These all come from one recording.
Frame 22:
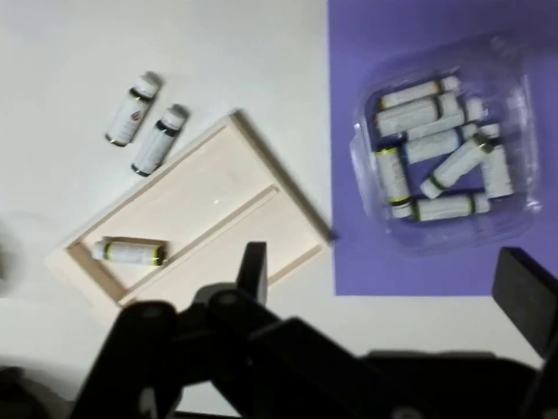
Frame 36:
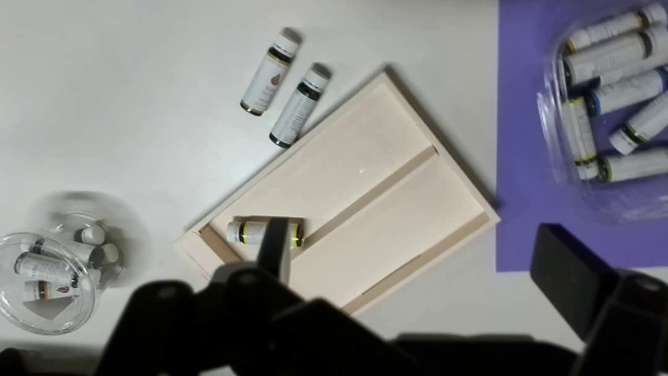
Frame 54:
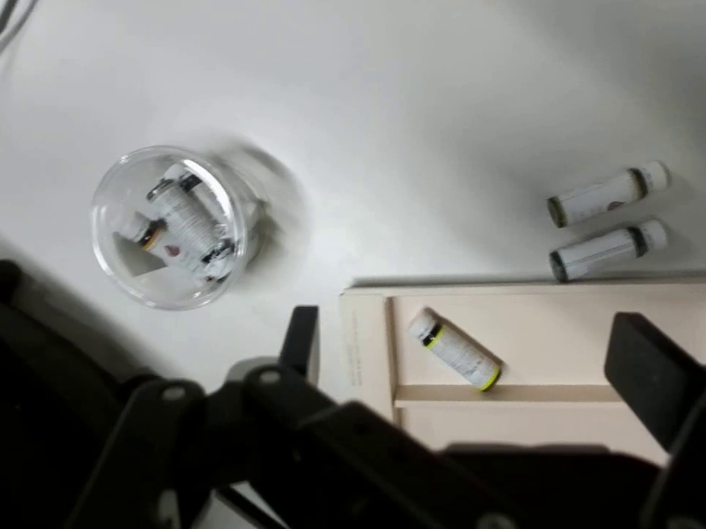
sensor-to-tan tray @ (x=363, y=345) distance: 42.1 centimetres
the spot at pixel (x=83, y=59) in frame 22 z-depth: 46.2 centimetres
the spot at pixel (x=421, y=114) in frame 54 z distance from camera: 41.1 centimetres
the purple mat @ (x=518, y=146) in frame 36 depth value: 43.9 centimetres
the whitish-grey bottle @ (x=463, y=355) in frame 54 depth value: 41.4 centimetres
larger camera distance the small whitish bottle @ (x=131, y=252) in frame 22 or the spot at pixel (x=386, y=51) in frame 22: The small whitish bottle @ (x=131, y=252) in frame 22
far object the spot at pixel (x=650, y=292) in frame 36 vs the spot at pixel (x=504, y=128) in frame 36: The spot at pixel (x=504, y=128) in frame 36
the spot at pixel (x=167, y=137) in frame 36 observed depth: 47.1 centimetres
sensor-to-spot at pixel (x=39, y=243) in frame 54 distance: 48.7 centimetres
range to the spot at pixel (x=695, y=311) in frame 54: 39.9 centimetres
